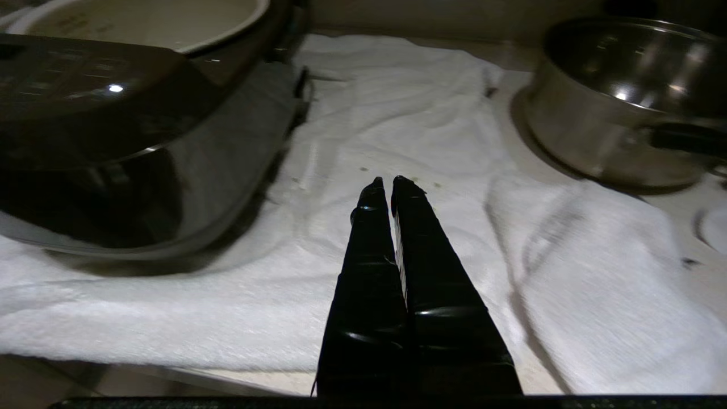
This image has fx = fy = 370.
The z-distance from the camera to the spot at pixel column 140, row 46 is 24 cm.
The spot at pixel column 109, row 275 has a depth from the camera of 35 cm.
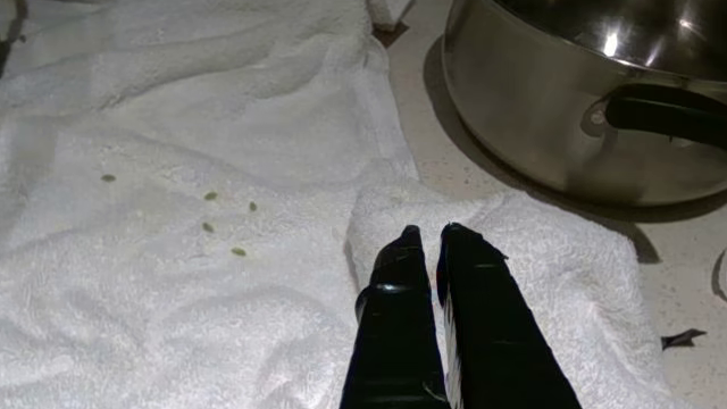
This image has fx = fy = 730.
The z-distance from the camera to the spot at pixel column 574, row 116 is 44 cm.
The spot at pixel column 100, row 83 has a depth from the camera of 49 cm.
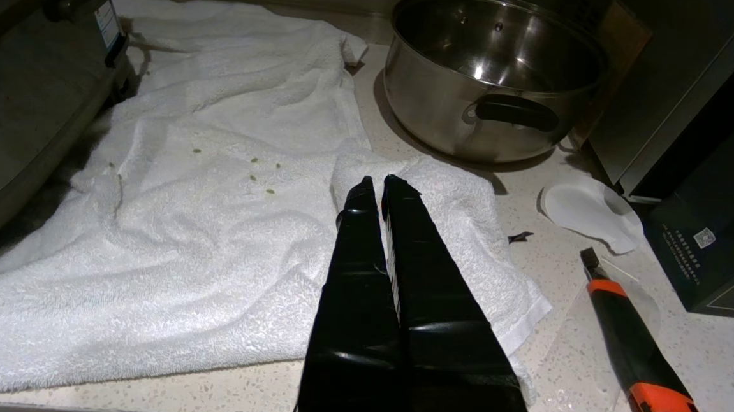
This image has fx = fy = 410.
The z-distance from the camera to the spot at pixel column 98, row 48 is 38 cm.
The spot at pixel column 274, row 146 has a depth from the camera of 45 cm.
